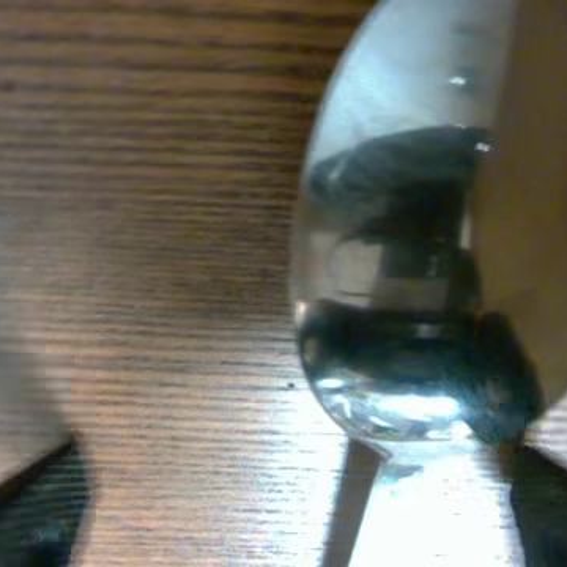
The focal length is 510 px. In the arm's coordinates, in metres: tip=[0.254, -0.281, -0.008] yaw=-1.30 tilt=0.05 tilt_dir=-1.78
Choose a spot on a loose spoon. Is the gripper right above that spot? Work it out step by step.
Loose spoon: at (455, 205)
Where the gripper would land: (291, 462)
Error right in the image: about 0.022 m
Error up in the image: about 0.053 m
Image right, in the arm's axes = (cos(yaw), sin(yaw)) = (cos(-1.30), sin(-1.30)) = (0.267, -0.964)
Image up, in the arm's axes = (-sin(yaw), cos(yaw)) = (0.964, 0.267)
Move = error right * image right + error up * image up = 0.022 * (0.267, -0.964) + 0.053 * (0.964, 0.267) = (0.057, -0.007) m
Target = tip + move = (0.254, -0.281) + (0.057, -0.007) = (0.311, -0.288) m
Distance to move = sqrt(0.057^2 + (-0.007)^2) = 0.057 m
Lined up (within 0.02 m)? 0.057 >= 0.02, so no
